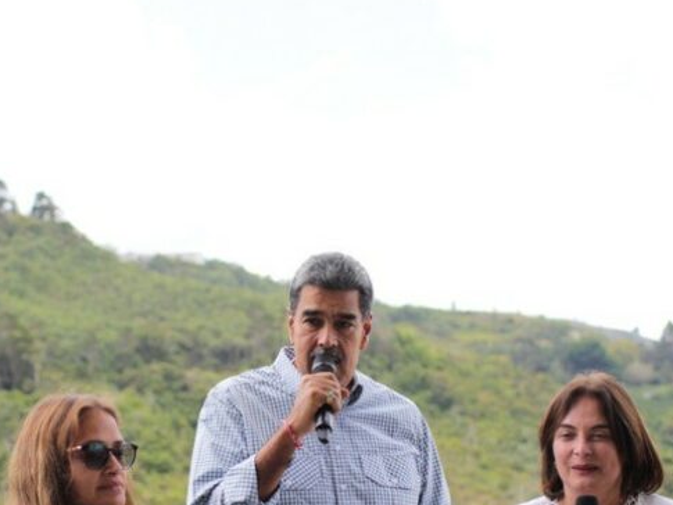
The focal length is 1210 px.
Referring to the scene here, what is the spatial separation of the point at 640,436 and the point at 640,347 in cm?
1522

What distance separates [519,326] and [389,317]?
2.21 m

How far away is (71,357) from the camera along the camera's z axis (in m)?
19.6

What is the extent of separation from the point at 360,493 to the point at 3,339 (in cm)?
1703

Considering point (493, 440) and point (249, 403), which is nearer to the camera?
point (249, 403)

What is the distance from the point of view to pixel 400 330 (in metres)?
19.1

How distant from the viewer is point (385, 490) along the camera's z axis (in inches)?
124

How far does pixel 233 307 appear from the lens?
838 inches

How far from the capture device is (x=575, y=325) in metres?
20.0

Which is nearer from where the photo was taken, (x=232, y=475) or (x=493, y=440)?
(x=232, y=475)

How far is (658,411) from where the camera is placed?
16527mm

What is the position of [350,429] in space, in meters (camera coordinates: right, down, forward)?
(0.04, 0.47, 3.22)

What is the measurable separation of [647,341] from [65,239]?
35.2 ft

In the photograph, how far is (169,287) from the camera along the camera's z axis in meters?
21.9

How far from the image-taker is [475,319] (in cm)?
2060

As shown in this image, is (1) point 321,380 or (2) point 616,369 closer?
(1) point 321,380

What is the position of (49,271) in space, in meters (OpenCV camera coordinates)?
(-5.18, 0.33, 21.61)

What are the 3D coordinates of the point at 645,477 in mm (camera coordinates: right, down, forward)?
(769, 562, 3023)

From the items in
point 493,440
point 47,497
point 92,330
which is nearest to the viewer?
point 47,497

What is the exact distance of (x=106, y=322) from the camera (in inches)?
816

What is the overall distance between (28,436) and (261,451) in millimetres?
558

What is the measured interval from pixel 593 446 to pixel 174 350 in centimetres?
1699

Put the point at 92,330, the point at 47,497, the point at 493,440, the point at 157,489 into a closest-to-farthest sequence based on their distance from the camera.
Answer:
the point at 47,497, the point at 157,489, the point at 493,440, the point at 92,330
